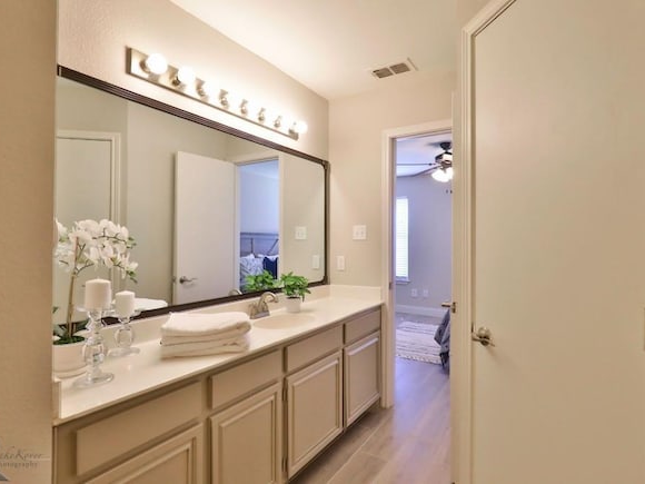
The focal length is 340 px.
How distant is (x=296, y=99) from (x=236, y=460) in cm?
231

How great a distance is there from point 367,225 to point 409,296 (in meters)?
3.81

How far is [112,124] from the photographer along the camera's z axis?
153 centimetres

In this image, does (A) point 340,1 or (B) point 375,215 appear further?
(B) point 375,215

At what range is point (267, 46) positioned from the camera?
2156 millimetres

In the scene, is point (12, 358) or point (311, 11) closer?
point (12, 358)

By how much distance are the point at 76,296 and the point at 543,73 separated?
1875 mm

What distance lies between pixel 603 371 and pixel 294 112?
7.73ft

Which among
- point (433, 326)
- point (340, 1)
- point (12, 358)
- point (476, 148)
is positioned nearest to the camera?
point (12, 358)

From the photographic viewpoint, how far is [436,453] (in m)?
2.12

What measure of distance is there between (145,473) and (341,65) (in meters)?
2.45

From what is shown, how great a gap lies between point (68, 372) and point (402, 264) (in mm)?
5651

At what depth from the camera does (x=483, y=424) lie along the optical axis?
4.24 feet

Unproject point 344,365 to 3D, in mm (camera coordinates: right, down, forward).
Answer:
(140, 790, 2198)

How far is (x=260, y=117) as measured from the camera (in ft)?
7.42

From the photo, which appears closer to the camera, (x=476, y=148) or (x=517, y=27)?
(x=517, y=27)

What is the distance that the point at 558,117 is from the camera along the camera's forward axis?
3.25 feet

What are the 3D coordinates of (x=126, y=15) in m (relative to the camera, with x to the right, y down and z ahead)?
(-0.89, -1.03, 1.56)

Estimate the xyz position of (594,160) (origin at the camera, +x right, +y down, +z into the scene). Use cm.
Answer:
(70, -21, 88)

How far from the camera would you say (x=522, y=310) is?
1.12m

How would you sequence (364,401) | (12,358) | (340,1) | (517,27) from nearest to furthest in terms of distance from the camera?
1. (12,358)
2. (517,27)
3. (340,1)
4. (364,401)

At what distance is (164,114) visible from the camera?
174 cm

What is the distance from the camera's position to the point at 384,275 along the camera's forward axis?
2.71 m
